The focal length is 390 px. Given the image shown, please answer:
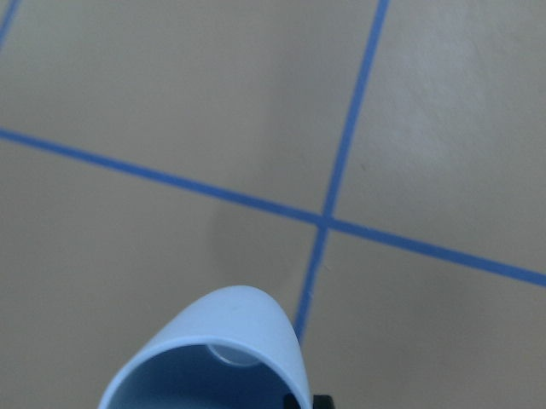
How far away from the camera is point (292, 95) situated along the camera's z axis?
0.405m

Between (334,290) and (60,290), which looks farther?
(60,290)

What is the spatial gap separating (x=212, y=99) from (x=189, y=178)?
0.089 meters

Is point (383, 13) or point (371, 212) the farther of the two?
point (383, 13)

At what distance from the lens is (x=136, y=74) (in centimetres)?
43.9

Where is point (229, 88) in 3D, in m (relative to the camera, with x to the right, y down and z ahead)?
(-0.047, -0.122, 0.419)

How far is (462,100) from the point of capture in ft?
1.270

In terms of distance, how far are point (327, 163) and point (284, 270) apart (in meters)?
0.111

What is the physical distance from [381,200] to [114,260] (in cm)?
27.6

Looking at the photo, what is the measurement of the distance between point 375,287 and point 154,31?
36.7cm

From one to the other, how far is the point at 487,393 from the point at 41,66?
56.8 centimetres

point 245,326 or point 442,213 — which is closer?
point 245,326

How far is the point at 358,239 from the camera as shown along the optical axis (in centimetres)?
36.9

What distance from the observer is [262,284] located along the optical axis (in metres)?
0.368

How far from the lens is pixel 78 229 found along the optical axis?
0.418 metres

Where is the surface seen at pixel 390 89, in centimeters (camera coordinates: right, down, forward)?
(12.2, -11.9, 41.1)

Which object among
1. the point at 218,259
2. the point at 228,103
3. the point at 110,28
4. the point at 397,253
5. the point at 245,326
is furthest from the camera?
the point at 110,28

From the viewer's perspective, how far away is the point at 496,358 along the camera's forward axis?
31.9 cm

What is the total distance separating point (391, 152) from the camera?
391 millimetres

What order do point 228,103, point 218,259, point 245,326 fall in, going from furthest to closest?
point 228,103, point 218,259, point 245,326

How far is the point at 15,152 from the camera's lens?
1.479ft

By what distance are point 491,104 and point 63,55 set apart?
1.553 feet

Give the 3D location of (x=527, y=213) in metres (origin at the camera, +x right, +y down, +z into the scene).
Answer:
(0.224, 0.009, 0.346)
